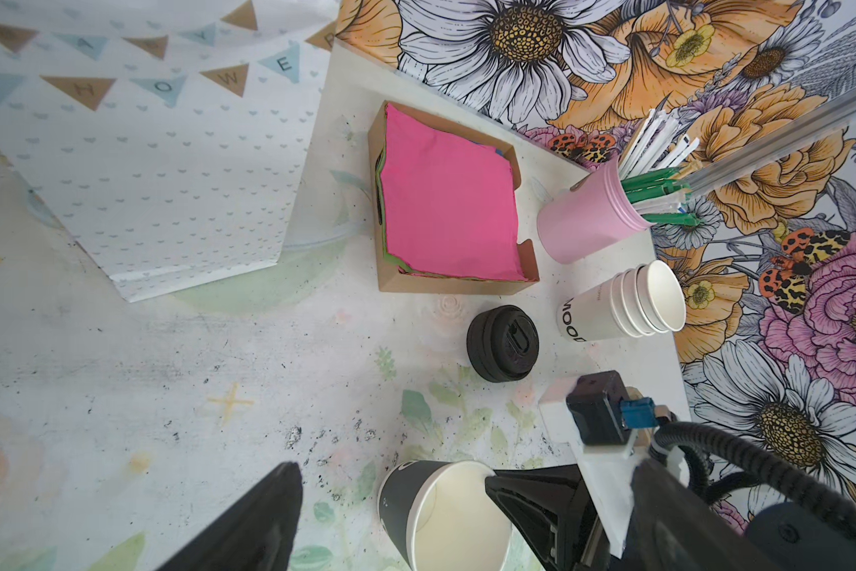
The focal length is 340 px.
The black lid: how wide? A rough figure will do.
about 10cm

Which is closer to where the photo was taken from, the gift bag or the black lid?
the gift bag

